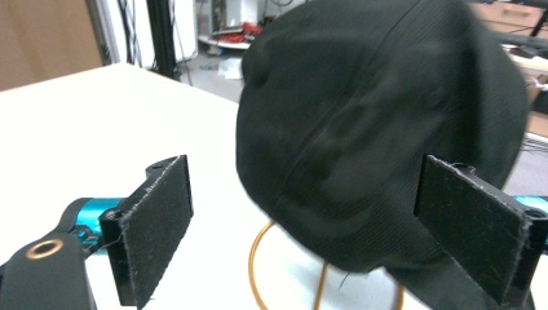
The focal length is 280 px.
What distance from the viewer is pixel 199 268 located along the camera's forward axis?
27.8cm

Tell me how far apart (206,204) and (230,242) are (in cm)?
6.5

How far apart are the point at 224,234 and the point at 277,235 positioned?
0.06m

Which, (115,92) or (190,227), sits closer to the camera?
(190,227)

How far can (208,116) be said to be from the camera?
0.53 metres

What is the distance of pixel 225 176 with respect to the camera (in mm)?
394

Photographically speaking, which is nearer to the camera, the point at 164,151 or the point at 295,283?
the point at 295,283

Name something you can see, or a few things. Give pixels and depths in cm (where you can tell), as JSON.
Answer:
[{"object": "cap", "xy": [380, 129]}, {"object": "stand", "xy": [252, 264], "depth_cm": 28.5}]

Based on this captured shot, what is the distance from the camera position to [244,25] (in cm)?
248.1

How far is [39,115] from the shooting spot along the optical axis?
1.615 feet

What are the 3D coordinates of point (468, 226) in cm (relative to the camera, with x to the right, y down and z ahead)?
(5.2, 1.9, 7.5)

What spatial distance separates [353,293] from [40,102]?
2.056 ft

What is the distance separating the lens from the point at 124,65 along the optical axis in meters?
0.72

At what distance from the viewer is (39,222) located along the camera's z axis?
0.31 metres

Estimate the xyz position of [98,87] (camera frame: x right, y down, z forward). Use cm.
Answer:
(-37.8, -14.6, 60.5)

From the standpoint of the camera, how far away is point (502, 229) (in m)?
0.06

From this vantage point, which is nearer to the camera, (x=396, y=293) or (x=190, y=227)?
(x=396, y=293)

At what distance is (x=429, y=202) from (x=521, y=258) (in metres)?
0.03
